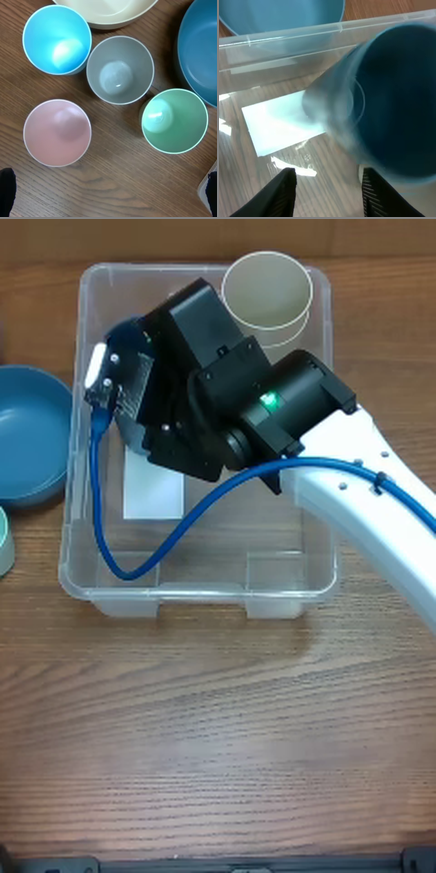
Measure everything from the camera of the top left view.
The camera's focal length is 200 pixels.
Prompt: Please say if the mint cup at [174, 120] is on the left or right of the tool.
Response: Right!

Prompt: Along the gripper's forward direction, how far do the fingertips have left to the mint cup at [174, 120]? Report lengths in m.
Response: The mint cup at [174, 120]: 0.193 metres.

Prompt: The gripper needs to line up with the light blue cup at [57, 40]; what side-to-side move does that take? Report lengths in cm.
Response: Best guess: 8.2 centimetres to the left.

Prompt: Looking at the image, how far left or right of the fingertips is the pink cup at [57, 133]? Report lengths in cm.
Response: Roughly 8.3 centimetres to the left for the pink cup at [57, 133].

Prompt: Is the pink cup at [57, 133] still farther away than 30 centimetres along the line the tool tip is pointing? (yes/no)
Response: no

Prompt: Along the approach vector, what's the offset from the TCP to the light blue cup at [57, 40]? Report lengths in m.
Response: That'd be 0.231 metres.

